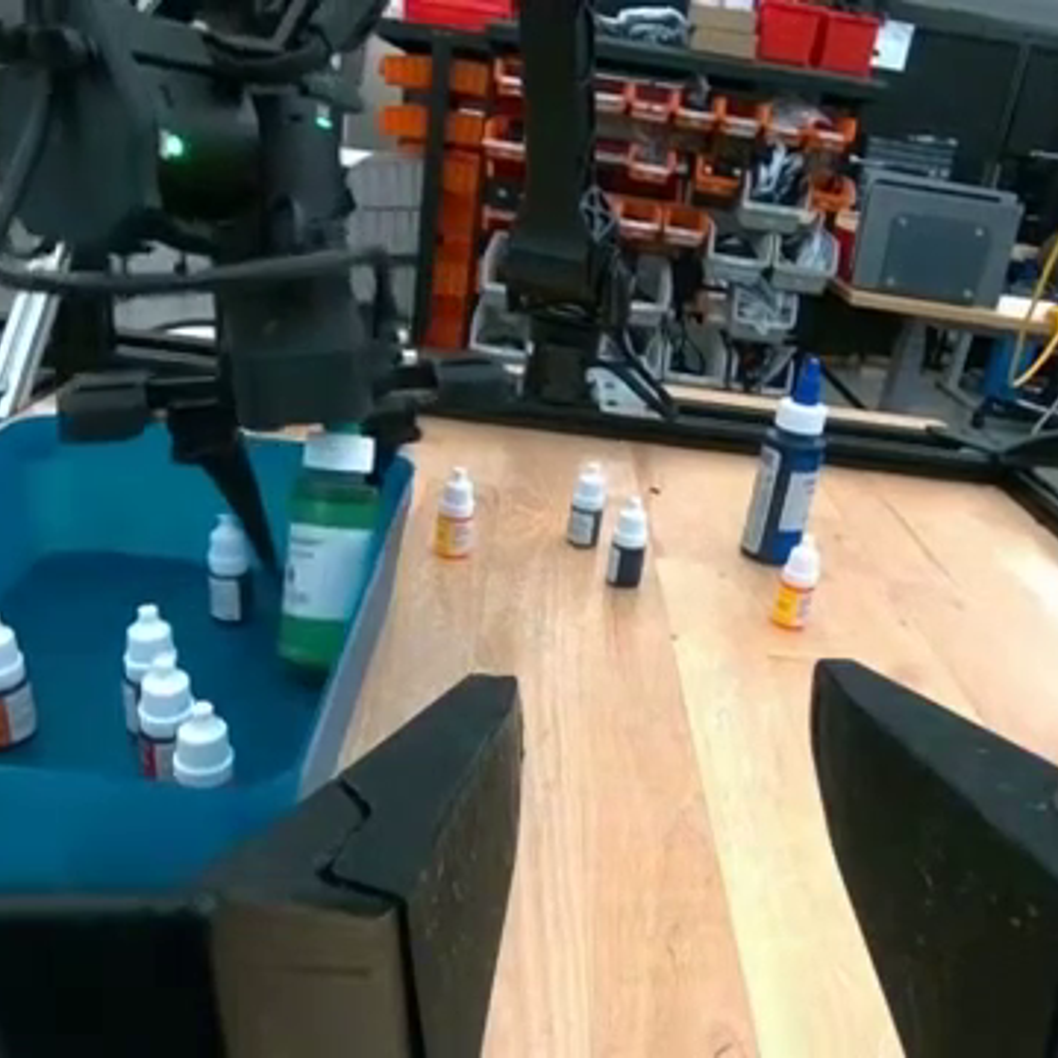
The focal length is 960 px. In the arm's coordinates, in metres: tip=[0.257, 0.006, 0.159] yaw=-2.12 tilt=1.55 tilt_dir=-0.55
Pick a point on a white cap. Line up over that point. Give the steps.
White cap: pixel (204, 750)
Going straight down, the gripper lands: below the image
Error right in the image ≈ -0.106 m
Error up in the image ≈ 0.137 m
Image right, in the arm's axes = (cos(yaw), sin(yaw)) = (cos(-2.12), sin(-2.12)) = (-0.522, -0.853)
Image up, in the arm's axes = (-sin(yaw), cos(yaw)) = (0.853, -0.522)
Move = error right * image right + error up * image up = -0.106 * (-0.522, -0.853) + 0.137 * (0.853, -0.522) = (0.172, 0.019) m
Goal = tip + move = (0.257, 0.006) + (0.172, 0.019) = (0.429, 0.025) m
Length of the move = sqrt(0.172^2 + 0.019^2) = 0.173 m
Lined up before moving (within 0.02 m)? 0.173 >= 0.02, so no
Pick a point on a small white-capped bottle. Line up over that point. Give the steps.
Small white-capped bottle: pixel (230, 568)
Going straight down, the gripper lands: below the image
Error right in the image ≈ -0.147 m
Error up in the image ≈ 0.278 m
Image right, in the arm's axes = (cos(yaw), sin(yaw)) = (cos(-2.12), sin(-2.12)) = (-0.522, -0.853)
Image up, in the arm's axes = (-sin(yaw), cos(yaw)) = (0.853, -0.522)
Move = error right * image right + error up * image up = -0.147 * (-0.522, -0.853) + 0.278 * (0.853, -0.522) = (0.314, -0.020) m
Goal = tip + move = (0.257, 0.006) + (0.314, -0.020) = (0.571, -0.014) m
Length of the move = sqrt(0.314^2 + (-0.020)^2) = 0.315 m
Lined up before moving (within 0.02 m)? 0.315 >= 0.02, so no
